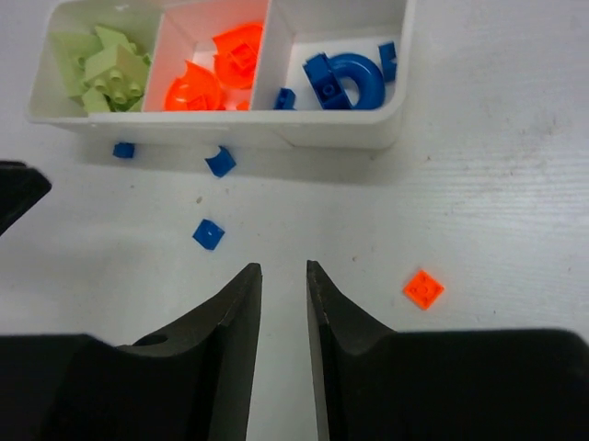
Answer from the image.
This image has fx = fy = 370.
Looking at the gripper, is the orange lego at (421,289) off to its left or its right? right
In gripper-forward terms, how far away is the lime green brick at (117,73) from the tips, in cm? 15.6
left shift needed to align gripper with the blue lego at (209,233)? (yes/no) Yes
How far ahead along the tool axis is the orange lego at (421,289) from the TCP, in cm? 2.0
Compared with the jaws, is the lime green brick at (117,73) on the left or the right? left
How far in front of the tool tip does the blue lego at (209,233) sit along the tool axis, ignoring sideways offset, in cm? 7.7
